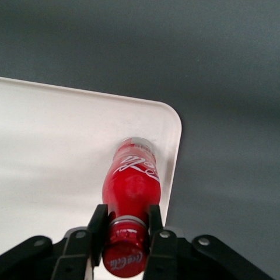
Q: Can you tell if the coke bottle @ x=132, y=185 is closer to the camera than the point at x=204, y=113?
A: Yes.
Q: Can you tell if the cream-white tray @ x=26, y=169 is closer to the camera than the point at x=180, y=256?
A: No.
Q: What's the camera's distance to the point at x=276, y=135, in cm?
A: 30.9
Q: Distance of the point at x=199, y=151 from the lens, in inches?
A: 12.1
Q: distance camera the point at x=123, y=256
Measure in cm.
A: 11.5
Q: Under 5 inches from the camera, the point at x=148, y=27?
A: No.
